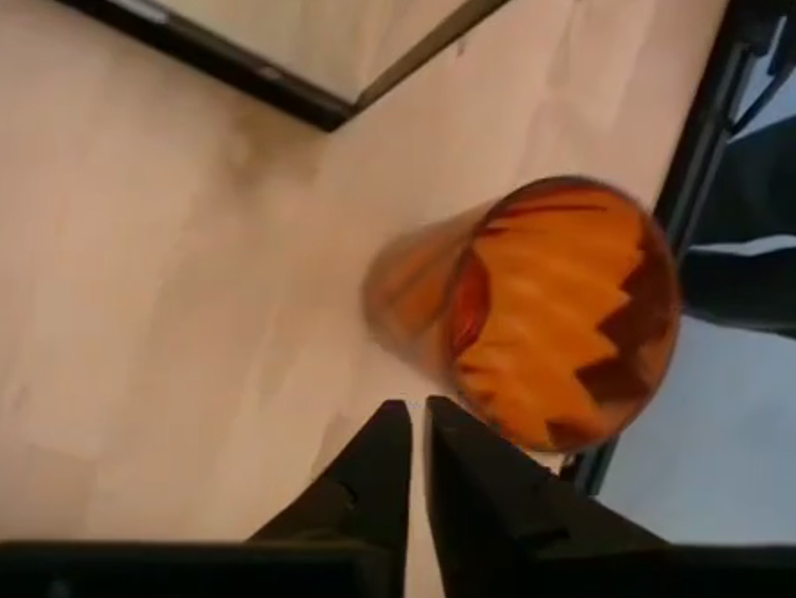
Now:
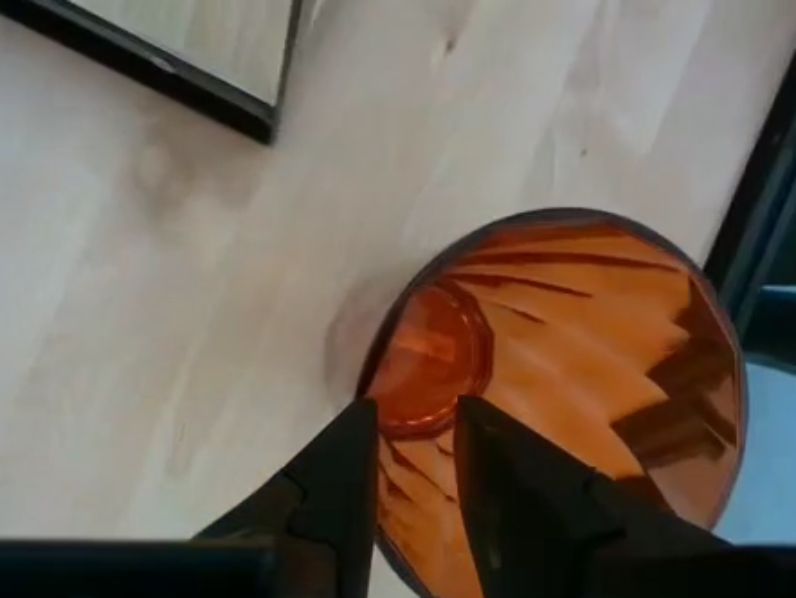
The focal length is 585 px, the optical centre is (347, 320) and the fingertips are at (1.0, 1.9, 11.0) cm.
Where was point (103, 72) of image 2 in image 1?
[201, 78]
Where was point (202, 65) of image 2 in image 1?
[303, 75]
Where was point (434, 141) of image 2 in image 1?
[452, 126]
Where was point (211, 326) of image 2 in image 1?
[286, 279]
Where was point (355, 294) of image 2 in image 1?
[391, 249]
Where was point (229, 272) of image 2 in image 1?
[298, 235]
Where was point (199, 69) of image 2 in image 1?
[299, 78]
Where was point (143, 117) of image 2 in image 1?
[231, 112]
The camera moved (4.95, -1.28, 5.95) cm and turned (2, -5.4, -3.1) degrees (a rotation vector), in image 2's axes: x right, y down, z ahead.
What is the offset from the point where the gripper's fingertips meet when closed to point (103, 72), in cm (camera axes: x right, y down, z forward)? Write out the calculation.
Match in image 1: (201, 78)
Lens distortion: small
Corrected for the turn = (201, 78) rotated by (-2, 5.4, 3.1) degrees = (272, 100)
Disparity in x = 272 - 103 = 169 px
Pixels from centre = 272 - 347 = -75 px
Depth = (focal length × move right - pixels from centre × move ahead) / disparity = (585 × 4.95 - (-75) × 5.95) / 169 = (2895.75 - (-446.25)) / 169 = 3342 / 169 = 19.8 cm
Right of the camera = (x - centre x) × depth / focal length = (103 - 347) × 19.8 / 585 = -8.3 cm
Down from the camera = (y - centre y) × depth / focal length = (72 - 320) × 19.8 / 585 = -8.4 cm
Offset = (right, down, depth) - fingertips = (-8.3, -8.4, 19.8) - (1.0, 1.9, 11.0) = (-9.3, -10.3, 8.8) cm
Would the fingertips close on that exact spot? no
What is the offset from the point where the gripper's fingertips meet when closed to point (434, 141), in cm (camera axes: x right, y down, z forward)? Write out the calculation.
Match in image 1: (452, 126)
Lens distortion: small
Corrected for the turn = (452, 126) rotated by (-2, 5.4, 3.1) degrees = (519, 152)
Disparity in x = 519 - 434 = 85 px
Pixels from centre = 519 - 347 = 172 px
Depth = (focal length × move right - pixels from centre × move ahead) / disparity = (585 × 4.95 - 172 × 5.95) / 85 = (2895.75 - 1023.4) / 85 = 1872.35 / 85 = 22.0 cm
Right of the camera = (x - centre x) × depth / focal length = (434 - 347) × 22.0 / 585 = 3.3 cm
Down from the camera = (y - centre y) × depth / focal length = (141 - 320) × 22.0 / 585 = -6.7 cm
Offset = (right, down, depth) - fingertips = (3.3, -6.7, 22.0) - (1.0, 1.9, 11.0) = (2.3, -8.6, 11.0) cm
Would the fingertips close on that exact spot? no
